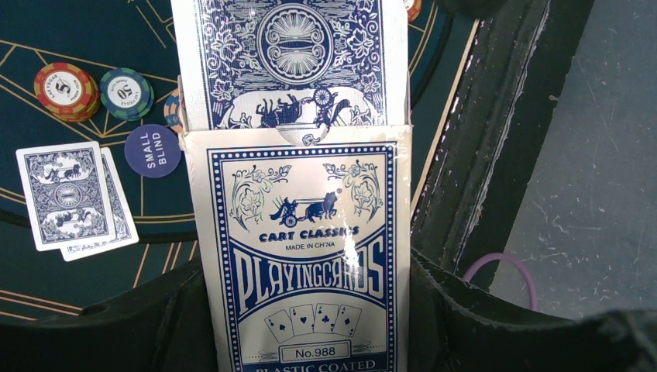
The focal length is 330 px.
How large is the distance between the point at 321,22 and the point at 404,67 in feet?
0.090

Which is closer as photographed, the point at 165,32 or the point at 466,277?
the point at 165,32

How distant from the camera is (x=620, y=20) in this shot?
0.363 metres

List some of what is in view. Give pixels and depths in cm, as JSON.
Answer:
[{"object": "orange chip", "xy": [66, 88], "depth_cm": 25.9}, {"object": "card box", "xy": [302, 256], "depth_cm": 9.9}, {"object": "blue disc", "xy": [153, 151], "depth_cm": 29.1}, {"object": "teal chip", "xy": [125, 93], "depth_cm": 27.8}]

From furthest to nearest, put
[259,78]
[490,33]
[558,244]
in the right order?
[558,244] → [490,33] → [259,78]

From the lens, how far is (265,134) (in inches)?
3.65

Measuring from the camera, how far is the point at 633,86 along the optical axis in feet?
1.220

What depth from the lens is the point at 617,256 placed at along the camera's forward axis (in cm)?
38.6

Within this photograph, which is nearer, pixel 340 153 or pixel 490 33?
pixel 340 153

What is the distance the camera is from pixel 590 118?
366mm

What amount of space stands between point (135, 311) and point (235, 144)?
0.152 feet

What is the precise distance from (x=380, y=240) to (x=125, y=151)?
27.4 centimetres

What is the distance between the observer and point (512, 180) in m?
0.356

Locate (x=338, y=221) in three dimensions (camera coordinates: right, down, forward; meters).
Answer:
(0.002, 0.010, 0.099)

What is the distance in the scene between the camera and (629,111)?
37.4cm

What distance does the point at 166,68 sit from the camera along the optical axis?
11.46 inches

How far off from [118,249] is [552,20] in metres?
0.489

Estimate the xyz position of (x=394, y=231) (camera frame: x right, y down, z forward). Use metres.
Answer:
(0.019, 0.013, 0.103)
